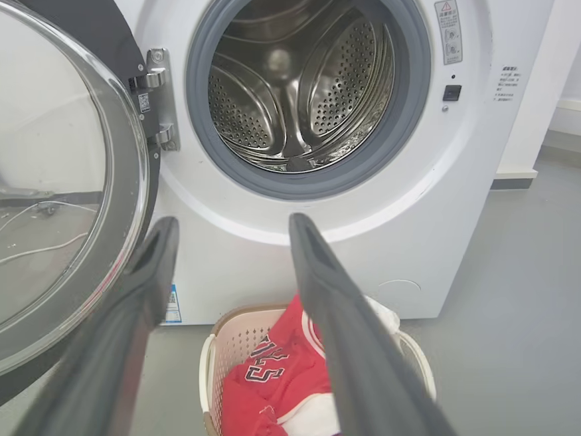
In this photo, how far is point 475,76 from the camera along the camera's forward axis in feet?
1.556

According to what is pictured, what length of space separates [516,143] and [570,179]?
40.2 centimetres

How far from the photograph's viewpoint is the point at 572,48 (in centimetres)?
105.6

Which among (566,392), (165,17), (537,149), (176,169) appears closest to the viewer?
(165,17)

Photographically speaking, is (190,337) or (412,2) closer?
(412,2)

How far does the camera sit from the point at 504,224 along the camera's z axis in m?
1.105

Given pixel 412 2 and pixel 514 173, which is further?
pixel 514 173

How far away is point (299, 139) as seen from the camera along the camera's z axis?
0.885 m

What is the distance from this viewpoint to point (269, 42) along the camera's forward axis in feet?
2.459

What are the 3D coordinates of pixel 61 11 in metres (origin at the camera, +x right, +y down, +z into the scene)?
(-0.207, -0.188, 0.258)

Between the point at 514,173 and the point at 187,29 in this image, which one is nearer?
the point at 187,29

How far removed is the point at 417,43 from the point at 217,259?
1.476 feet

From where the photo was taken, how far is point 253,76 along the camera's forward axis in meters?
0.785

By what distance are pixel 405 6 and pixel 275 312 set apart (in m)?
0.489

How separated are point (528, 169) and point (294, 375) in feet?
3.951

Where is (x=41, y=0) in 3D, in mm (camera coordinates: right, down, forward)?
(-212, -187, 240)

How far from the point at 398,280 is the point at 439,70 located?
1.221 ft

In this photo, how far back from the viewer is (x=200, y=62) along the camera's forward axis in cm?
41.9

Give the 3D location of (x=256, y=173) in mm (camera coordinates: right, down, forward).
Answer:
(-57, -72, 529)

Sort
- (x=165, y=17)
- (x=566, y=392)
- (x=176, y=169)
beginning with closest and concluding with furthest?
(x=165, y=17)
(x=176, y=169)
(x=566, y=392)

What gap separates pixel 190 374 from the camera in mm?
608

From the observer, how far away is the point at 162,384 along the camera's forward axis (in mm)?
588

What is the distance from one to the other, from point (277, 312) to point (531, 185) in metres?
1.252
